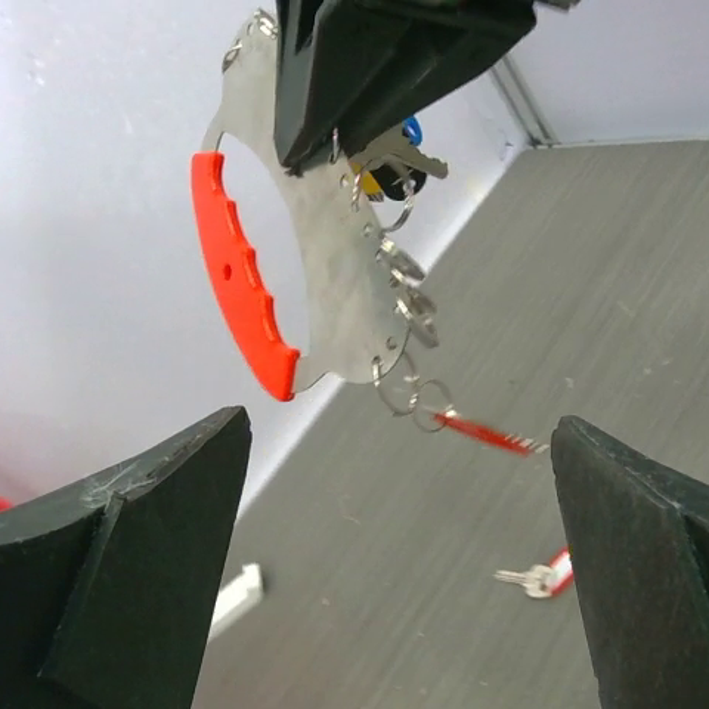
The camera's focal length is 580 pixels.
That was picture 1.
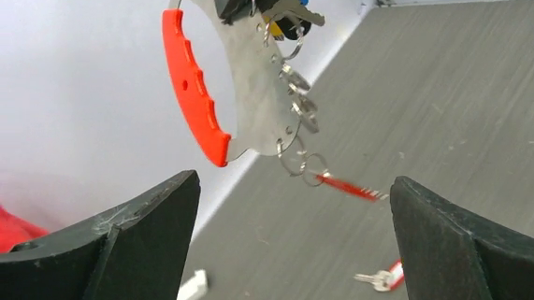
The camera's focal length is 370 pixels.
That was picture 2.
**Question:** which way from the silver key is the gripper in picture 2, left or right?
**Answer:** left

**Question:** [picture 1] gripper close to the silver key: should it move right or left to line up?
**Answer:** right

